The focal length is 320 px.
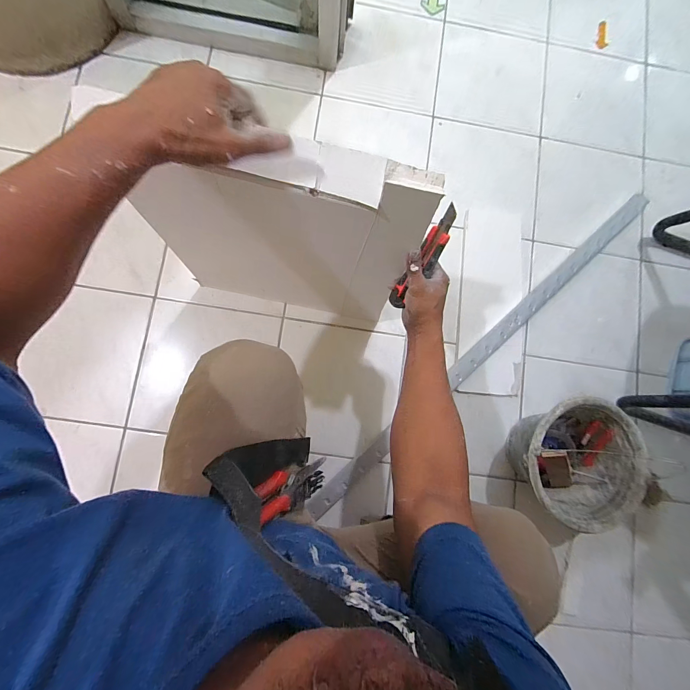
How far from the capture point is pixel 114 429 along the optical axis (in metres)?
0.698

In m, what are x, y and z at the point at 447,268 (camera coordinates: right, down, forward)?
(0.259, -0.195, 0.819)

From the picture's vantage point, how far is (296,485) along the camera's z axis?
44.5 cm

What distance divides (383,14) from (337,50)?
198 millimetres

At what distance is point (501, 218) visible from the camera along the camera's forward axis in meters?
0.811

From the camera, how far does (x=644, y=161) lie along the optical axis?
87.1 centimetres

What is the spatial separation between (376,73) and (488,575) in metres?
1.056

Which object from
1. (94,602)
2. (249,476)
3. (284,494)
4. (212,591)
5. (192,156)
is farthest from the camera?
(284,494)

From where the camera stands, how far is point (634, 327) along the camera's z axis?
0.816 m

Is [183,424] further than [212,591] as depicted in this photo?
Yes

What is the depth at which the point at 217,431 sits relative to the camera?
0.383 meters

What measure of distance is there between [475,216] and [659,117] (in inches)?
24.06

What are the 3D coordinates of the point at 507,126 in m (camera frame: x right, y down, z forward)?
(0.443, -0.593, 0.879)

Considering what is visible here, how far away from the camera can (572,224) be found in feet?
2.710

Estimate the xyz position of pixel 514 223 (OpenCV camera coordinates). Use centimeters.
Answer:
(42.7, -30.5, 81.4)

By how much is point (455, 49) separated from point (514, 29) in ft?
0.611

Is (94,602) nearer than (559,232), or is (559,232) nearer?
(94,602)

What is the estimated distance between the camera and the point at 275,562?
28.4cm

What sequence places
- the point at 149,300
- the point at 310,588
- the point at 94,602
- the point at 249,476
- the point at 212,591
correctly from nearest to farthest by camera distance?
the point at 94,602
the point at 212,591
the point at 310,588
the point at 249,476
the point at 149,300

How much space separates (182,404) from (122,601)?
252mm

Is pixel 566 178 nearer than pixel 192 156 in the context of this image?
No

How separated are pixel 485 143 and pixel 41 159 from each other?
942 millimetres

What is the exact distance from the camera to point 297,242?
19.74 inches
